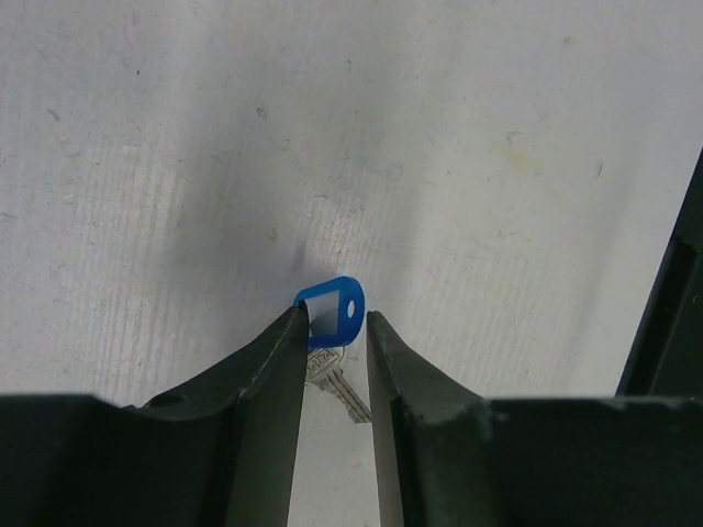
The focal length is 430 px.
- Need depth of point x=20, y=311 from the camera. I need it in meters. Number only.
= 0.143
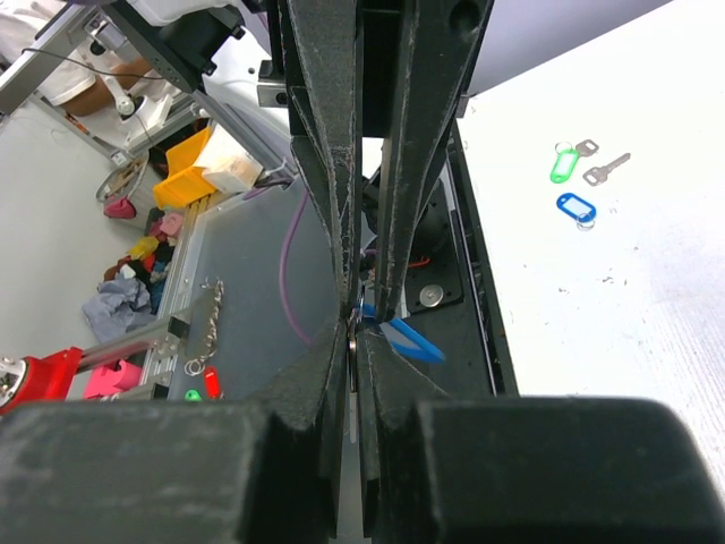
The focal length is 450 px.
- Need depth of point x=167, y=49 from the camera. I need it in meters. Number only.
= 0.411
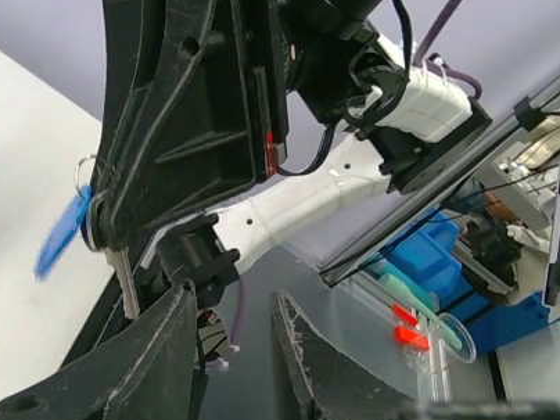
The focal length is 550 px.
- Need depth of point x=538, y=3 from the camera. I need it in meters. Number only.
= 0.666
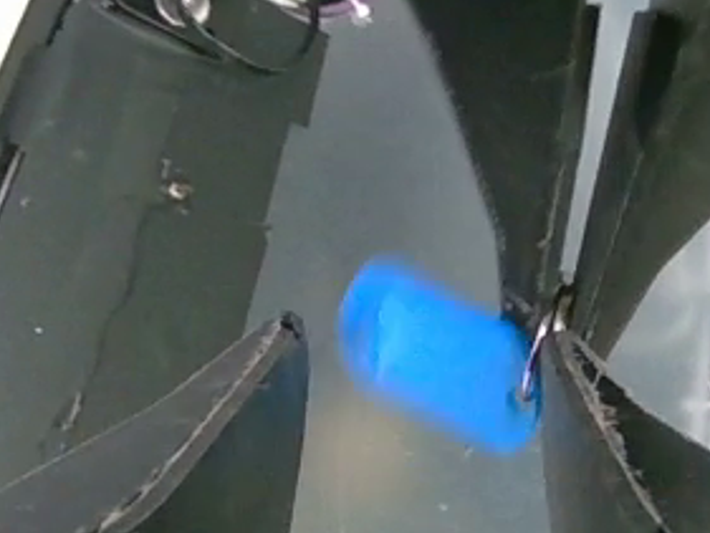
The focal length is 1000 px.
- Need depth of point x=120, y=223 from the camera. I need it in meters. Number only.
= 0.504
